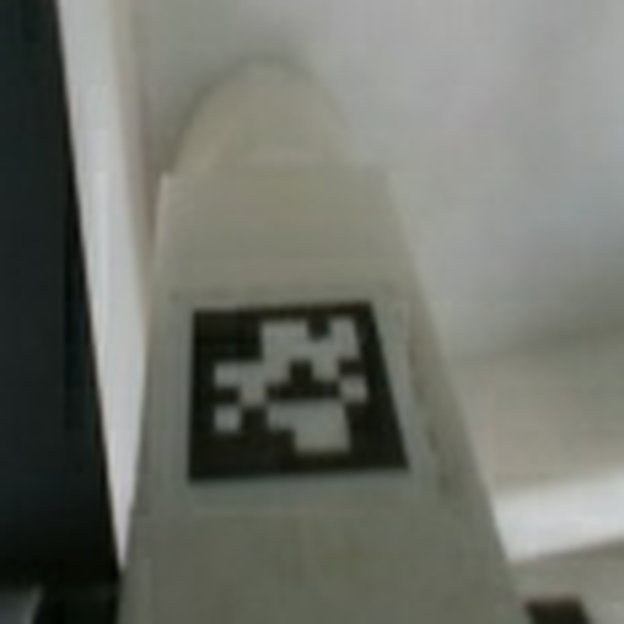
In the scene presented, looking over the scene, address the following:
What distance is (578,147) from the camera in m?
0.15

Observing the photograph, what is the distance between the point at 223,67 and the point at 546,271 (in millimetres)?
61

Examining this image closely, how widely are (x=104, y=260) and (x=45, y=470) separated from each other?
49 mm

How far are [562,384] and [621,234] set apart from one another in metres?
0.02

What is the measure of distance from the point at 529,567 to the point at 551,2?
5.3cm

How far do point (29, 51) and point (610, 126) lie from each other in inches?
3.86

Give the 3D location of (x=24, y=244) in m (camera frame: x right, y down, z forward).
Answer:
(-0.050, -0.006, 0.144)

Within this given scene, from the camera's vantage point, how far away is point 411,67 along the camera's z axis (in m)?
0.14

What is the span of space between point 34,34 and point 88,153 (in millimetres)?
32

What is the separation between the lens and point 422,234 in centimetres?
14.9

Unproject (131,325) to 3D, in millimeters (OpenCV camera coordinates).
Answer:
(-25, 1, 118)

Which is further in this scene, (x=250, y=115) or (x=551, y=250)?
(x=551, y=250)

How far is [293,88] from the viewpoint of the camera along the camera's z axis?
0.14 m

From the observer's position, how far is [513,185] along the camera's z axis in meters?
0.15

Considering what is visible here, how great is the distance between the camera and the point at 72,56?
107 millimetres

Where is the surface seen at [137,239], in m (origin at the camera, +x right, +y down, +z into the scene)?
(-0.025, -0.006, 0.120)

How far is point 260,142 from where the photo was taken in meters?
0.13

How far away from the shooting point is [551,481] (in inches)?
5.45

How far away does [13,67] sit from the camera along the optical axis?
0.446ft
